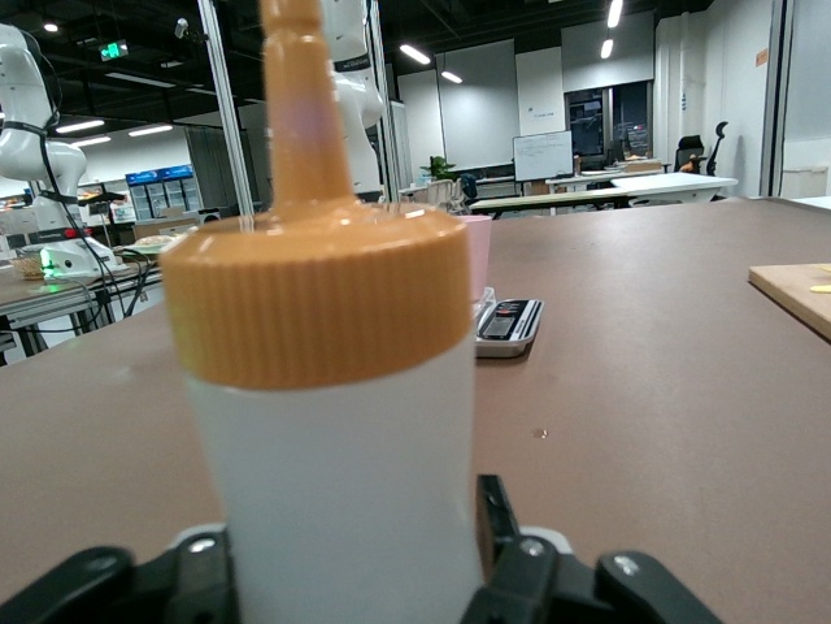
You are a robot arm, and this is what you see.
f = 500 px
Operator: If a gripper meant to grasp the rightmost of the bottle seen at (318, 311) or the pink cup in the image slipped onto the other one, which did it end up grasping? Answer in JSON.
Robot: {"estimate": "the bottle"}
Operator: For the bottle seen at (318, 311) and the pink cup to be equally far from the camera by moving only the bottle seen at (318, 311), should the bottle seen at (318, 311) go toward the camera or away from the camera? Answer in JSON.
Robot: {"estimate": "away from the camera"}
Operator: Is the gripper's right side, from the camera's view, the side facing the pink cup? Answer in JSON.
Robot: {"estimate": "yes"}
